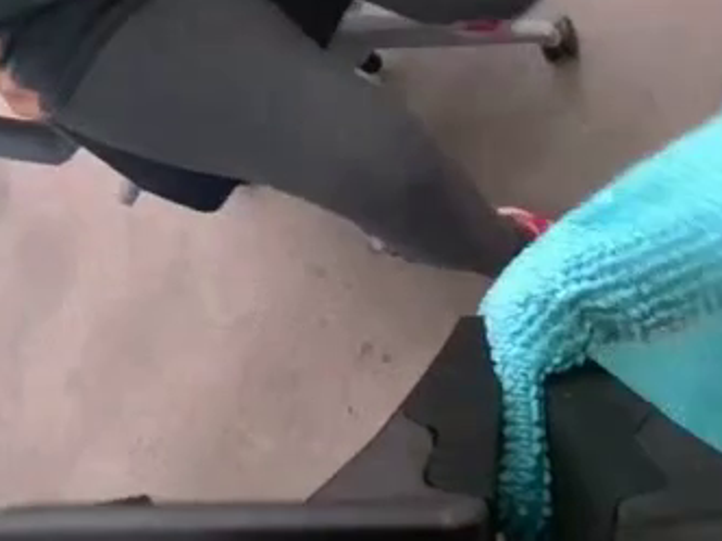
Query: Give an estimate of the distance between the surface at x=703, y=270 and the surface at x=462, y=344.
Options: 1.3 inches | 2.4 inches
Result: 1.3 inches
Query: The surface at x=166, y=346 is it farther from camera than the surface at x=218, y=187?
Options: No | Yes
Result: Yes
Query: How far away does the surface at x=557, y=77 sit from the point where this was shot?
Options: 8.7 inches | 40.8 inches | 18.8 inches
Result: 40.8 inches
Query: Estimate the camera's range to the surface at x=462, y=344.
Options: 1.9 inches | 3.7 inches
Result: 3.7 inches
